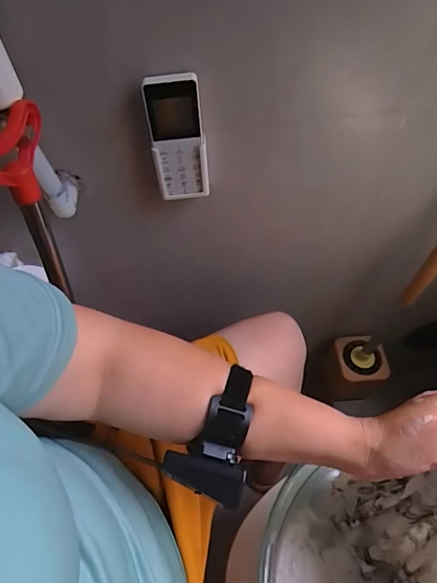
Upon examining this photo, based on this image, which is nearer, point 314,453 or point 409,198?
point 314,453

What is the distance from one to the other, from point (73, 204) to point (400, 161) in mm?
412

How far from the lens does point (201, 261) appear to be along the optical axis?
690 millimetres

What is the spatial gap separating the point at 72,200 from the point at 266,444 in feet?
1.17

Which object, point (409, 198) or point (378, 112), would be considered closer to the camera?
point (378, 112)

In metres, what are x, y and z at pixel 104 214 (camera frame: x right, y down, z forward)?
(-0.160, -0.105, 0.593)

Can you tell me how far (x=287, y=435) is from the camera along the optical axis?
1.102 feet

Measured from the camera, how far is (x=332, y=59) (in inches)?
17.24

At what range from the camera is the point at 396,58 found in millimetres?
454

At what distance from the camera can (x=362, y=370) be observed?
86.5 cm

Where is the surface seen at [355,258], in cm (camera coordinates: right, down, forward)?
(21.7, -5.1, 68.8)

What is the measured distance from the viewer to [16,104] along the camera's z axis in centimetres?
36.6

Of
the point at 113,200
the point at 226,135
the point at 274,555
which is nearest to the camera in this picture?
the point at 274,555

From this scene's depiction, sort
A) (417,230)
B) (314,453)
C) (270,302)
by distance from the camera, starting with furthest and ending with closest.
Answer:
(270,302) > (417,230) > (314,453)

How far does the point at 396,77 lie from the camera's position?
1.551 feet

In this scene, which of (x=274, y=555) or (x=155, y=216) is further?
(x=155, y=216)

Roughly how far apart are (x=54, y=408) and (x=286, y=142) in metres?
0.39

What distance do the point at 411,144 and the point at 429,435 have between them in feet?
1.22

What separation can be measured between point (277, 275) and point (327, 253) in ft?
0.29

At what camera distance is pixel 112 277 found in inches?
27.78

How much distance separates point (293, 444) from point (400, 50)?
0.40 m

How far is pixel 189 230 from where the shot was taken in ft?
2.07

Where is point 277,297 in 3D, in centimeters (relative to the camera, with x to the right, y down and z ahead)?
(10.5, 1.2, 76.5)
